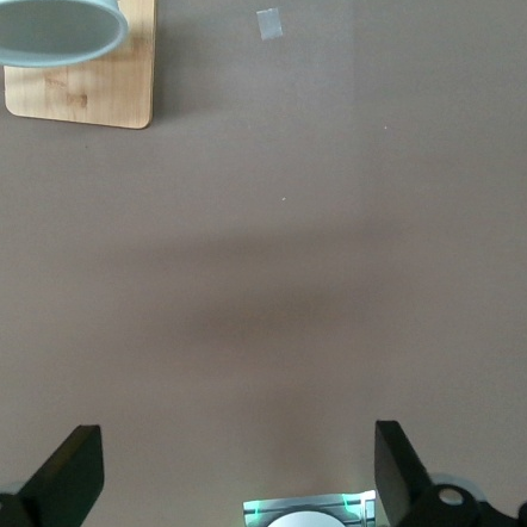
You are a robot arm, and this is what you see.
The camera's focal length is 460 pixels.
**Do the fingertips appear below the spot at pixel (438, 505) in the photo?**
no

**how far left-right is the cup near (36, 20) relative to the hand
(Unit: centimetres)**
14.7cm to the left

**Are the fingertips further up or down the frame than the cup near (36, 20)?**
down

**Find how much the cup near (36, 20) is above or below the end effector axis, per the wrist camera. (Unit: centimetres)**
20.8cm up

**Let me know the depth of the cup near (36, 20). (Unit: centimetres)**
approximately 30.7cm

